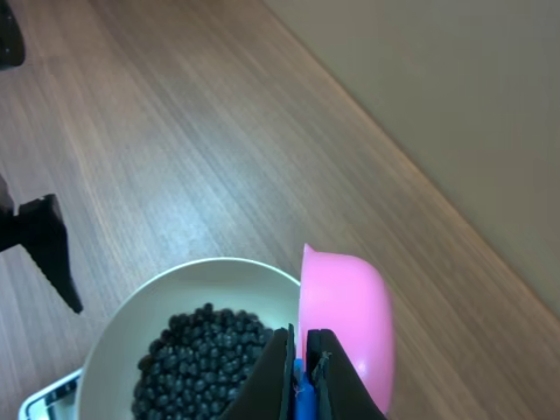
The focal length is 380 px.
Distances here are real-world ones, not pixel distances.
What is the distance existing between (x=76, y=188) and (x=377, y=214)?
1.123 feet

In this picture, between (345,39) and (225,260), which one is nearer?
(225,260)

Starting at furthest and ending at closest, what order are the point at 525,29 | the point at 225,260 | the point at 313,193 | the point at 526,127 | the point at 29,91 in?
the point at 29,91 → the point at 313,193 → the point at 526,127 → the point at 525,29 → the point at 225,260

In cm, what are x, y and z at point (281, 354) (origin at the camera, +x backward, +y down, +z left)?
(-7.7, 2.9, -0.1)

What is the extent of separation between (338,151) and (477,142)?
6.59 inches

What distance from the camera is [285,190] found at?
0.452m

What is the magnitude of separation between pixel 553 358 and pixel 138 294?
15.50 inches

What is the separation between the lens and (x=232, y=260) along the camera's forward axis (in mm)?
288

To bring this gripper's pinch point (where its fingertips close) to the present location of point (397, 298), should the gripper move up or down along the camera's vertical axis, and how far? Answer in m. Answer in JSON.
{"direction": "down", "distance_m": 0.057}

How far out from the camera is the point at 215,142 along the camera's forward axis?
19.12 inches

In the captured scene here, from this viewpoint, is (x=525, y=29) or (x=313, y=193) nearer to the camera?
(x=525, y=29)

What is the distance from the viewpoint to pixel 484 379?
0.344 m

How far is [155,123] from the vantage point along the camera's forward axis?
19.59 inches

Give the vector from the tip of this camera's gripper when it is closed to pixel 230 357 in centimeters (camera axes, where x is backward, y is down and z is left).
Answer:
(-19.5, 7.7, 4.3)

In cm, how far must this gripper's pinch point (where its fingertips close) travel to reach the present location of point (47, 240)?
18.5

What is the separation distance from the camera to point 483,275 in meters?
0.405

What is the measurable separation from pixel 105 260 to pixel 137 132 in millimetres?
177

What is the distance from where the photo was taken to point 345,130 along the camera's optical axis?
516 millimetres

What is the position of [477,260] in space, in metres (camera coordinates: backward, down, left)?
(-0.414, 0.058, -0.225)

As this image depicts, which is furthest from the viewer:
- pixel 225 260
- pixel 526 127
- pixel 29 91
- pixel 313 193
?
pixel 29 91

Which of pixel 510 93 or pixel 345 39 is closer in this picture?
pixel 510 93

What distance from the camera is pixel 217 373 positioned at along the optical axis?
0.282m

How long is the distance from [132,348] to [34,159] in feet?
0.959

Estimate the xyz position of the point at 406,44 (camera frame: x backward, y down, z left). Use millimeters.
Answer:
(-435, -195, -150)

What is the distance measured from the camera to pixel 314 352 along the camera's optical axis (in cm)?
8.0

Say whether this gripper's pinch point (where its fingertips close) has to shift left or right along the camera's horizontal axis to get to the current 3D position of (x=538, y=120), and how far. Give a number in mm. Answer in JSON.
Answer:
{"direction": "right", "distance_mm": 233}

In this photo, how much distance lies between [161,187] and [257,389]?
405mm
